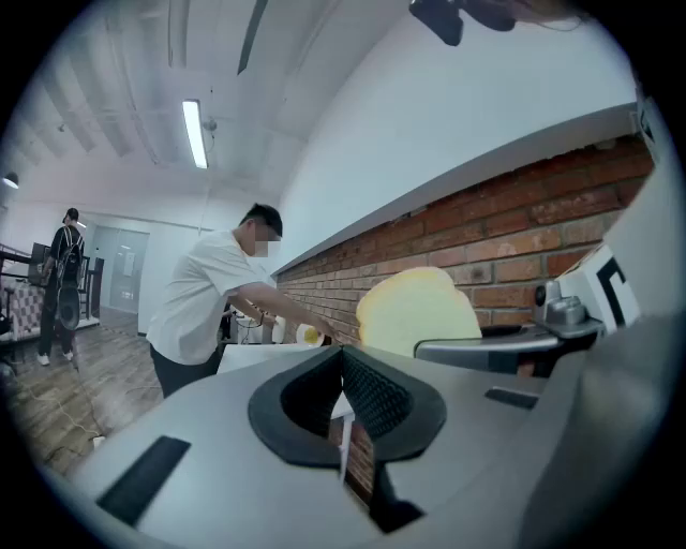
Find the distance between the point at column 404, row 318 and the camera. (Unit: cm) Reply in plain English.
Maybe 12.8 cm.

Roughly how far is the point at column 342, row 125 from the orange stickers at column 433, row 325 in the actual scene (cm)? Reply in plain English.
The camera can't see the orange stickers from here.

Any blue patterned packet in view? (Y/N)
N

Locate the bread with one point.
column 418, row 309

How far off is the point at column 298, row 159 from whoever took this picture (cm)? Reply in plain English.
211.9 cm from the camera.

